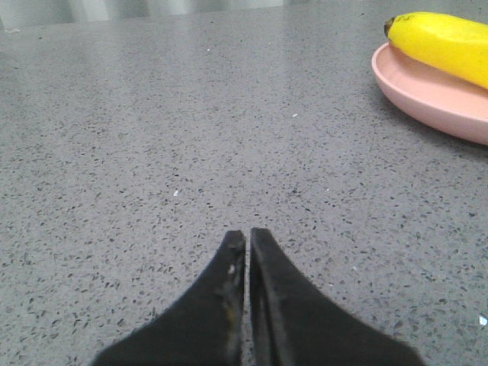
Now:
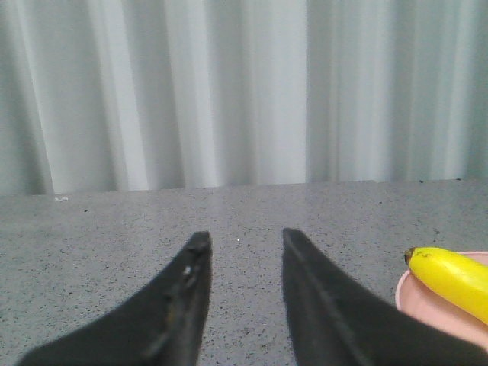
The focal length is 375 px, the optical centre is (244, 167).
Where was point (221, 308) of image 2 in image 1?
[189, 94]
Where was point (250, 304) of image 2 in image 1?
[220, 90]
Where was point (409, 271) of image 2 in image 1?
[388, 42]
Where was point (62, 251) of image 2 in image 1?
[15, 65]
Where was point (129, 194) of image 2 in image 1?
[86, 22]
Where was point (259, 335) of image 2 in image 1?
[229, 109]
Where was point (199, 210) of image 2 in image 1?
[165, 30]
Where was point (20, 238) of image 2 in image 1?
out of view
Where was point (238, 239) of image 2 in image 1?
[208, 48]
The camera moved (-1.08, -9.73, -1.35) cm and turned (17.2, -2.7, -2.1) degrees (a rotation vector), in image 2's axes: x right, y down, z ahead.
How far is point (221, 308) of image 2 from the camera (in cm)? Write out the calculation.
In image 1: (189, 94)
Lens distortion: small
Corrected for the turn = (189, 94) rotated by (-17.2, 2.7, 2.1) degrees = (208, 206)
Shift in y = 206 - 308 = -102 px
Pixels from centre = 206 - 167 = 39 px
Depth = (focal length · move down - pixels from centre · move ahead) / shift = (375 · (-9.73) - 39 · (-1.35)) / (-102) = (-3648.75 - (-52.65)) / (-102) = -3596.1 / (-102) = 35.3 cm
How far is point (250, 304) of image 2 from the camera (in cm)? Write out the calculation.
In image 1: (220, 90)
Lens distortion: small
Corrected for the turn = (220, 90) rotated by (-17.2, 2.7, 2.1) degrees = (239, 203)
Shift in y = 203 - 304 = -101 px
Pixels from centre = 203 - 167 = 36 px
Depth = (focal length · move down - pixels from centre · move ahead) / shift = (375 · (-9.73) - 36 · (-1.35)) / (-101) = (-3648.75 - (-48.6)) / (-101) = -3600.15 / (-101) = 35.6 cm
